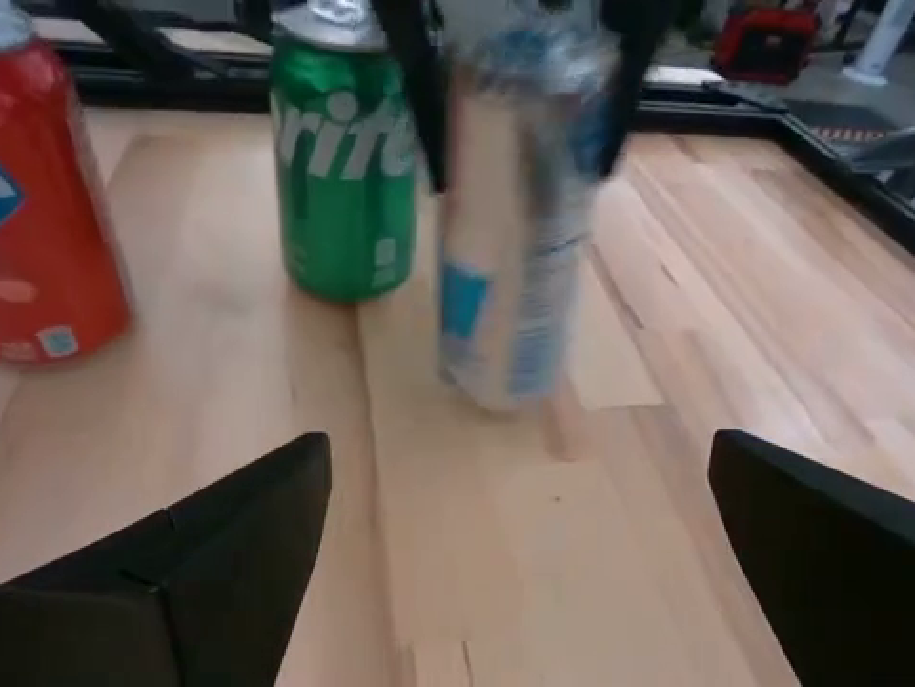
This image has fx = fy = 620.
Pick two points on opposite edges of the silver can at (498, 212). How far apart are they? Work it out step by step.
True size ≈ 4.6 cm
Edges: (443, 209), (588, 217)
Size in the image = √((588 - 443)² + (217 - 209)²) = 145 px
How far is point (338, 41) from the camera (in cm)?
22.0
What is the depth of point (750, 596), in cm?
21.9
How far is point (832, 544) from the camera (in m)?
0.076
